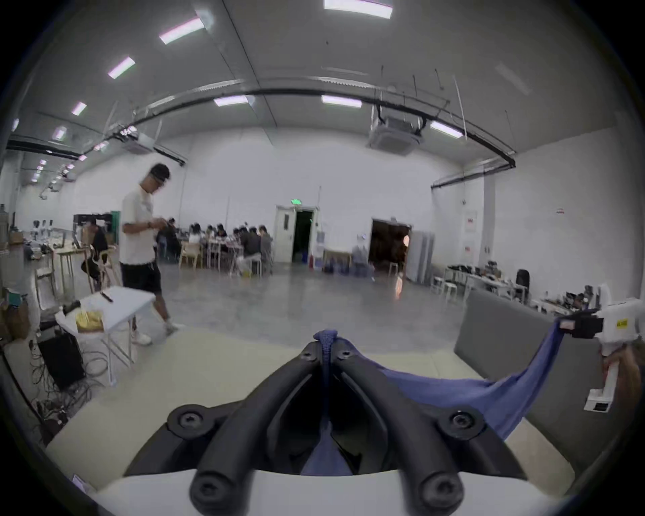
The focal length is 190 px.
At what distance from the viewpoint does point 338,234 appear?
6853 mm

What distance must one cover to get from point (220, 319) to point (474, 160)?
9.749 m

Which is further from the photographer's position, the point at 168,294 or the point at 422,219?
the point at 422,219

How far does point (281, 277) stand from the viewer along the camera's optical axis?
198.06 inches

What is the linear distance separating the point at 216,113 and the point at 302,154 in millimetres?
3766

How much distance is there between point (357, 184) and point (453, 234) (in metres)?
4.597

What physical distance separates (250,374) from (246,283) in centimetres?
345.1

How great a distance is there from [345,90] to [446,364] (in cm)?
596.1

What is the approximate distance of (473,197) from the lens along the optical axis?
6.033 m

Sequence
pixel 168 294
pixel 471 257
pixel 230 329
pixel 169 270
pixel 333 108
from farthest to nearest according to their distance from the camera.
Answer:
pixel 471 257 → pixel 333 108 → pixel 169 270 → pixel 168 294 → pixel 230 329

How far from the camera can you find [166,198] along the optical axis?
21.216 feet

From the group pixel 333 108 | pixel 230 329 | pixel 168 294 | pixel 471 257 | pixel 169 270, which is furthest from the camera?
pixel 471 257

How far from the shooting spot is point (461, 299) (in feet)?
14.635

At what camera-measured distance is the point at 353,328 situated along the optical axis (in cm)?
260.6

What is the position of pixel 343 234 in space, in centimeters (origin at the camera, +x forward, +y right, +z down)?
(685.3, 76.1, -87.6)

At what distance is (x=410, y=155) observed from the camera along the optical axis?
647.0 centimetres

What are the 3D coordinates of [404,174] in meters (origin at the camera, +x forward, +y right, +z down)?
(6.596, 3.201, -3.289)

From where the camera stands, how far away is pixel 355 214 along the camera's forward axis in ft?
22.253

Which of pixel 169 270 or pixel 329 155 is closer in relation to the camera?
pixel 169 270

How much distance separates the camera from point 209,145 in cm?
626.8

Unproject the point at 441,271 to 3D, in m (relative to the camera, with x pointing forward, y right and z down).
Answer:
(6.040, 4.293, 0.485)

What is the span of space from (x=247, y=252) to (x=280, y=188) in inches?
130.85

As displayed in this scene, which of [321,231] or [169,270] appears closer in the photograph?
[169,270]
